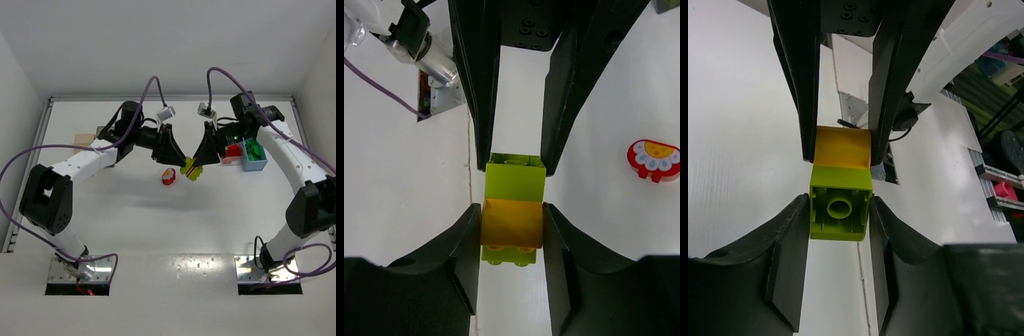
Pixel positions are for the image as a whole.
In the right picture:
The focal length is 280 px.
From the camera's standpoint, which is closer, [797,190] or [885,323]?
[885,323]

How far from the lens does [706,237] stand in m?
0.32

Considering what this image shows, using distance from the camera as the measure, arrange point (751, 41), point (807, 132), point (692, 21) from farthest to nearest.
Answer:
point (751, 41)
point (692, 21)
point (807, 132)

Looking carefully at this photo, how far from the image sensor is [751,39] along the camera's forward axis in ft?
1.68

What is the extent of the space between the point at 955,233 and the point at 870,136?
558 millimetres

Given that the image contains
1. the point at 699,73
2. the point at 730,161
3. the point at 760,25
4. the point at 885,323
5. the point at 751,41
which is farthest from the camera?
the point at 760,25

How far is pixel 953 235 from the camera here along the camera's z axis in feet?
2.07

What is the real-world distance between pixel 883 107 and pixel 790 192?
313 mm

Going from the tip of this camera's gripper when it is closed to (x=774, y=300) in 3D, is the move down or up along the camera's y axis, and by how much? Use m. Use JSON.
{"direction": "down", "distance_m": 0.019}

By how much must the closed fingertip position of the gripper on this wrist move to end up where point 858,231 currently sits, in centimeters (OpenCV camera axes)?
(1.0, 1.6, 0.3)

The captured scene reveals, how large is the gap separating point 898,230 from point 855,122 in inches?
19.74

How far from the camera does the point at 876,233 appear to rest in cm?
10.6

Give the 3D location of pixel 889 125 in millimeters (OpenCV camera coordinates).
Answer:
(18, -22, 144)

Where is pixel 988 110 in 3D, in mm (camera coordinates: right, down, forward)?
(1710, -744, 3542)

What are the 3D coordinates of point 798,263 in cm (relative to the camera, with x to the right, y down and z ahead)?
(-2.4, 3.9, 11.2)

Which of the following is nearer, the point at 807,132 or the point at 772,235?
the point at 772,235

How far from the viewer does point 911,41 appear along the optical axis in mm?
118

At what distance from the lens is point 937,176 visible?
0.70 m

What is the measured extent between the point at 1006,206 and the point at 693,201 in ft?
2.71

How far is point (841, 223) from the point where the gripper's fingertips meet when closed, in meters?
0.01

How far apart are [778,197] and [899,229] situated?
0.33 meters

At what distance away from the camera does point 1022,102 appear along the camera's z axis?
8.878ft

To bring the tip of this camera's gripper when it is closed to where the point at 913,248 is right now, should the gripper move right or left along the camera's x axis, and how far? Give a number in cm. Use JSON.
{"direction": "right", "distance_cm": 2.5}

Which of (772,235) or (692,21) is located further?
(692,21)

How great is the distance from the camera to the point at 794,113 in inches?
19.54

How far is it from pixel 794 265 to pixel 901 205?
1.556 ft

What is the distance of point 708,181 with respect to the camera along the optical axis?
1.146 ft
